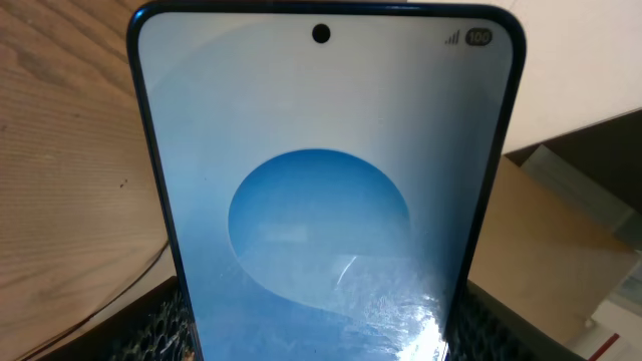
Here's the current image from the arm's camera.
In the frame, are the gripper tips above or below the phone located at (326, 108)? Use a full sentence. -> The gripper tips appear below the phone located at (326, 108) in the frame.
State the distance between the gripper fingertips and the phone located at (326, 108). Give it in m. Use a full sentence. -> Measured at the fingertips, my distance to the phone located at (326, 108) is 0.056 m.
